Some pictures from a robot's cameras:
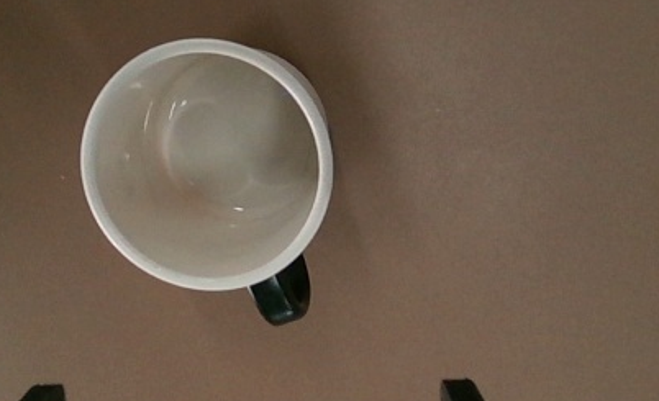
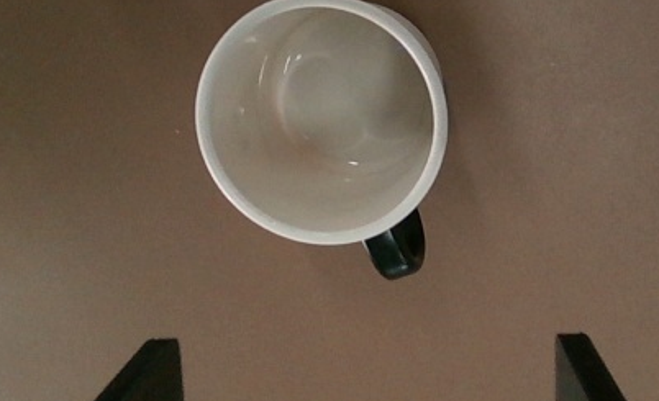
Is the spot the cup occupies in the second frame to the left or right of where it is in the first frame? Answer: right
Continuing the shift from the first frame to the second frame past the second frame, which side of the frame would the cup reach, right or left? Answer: right
